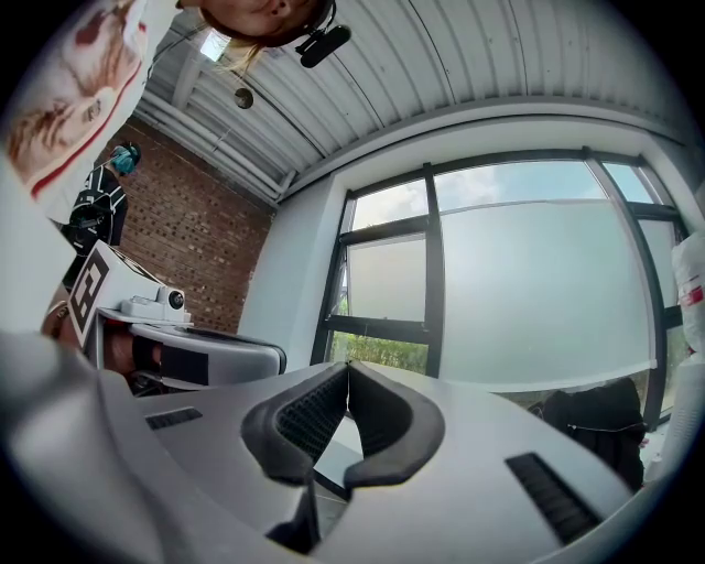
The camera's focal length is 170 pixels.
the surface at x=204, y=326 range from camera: 1.51 meters
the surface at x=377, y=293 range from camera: 1.42 meters
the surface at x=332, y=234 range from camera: 1.68 meters
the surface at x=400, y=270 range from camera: 1.37 meters
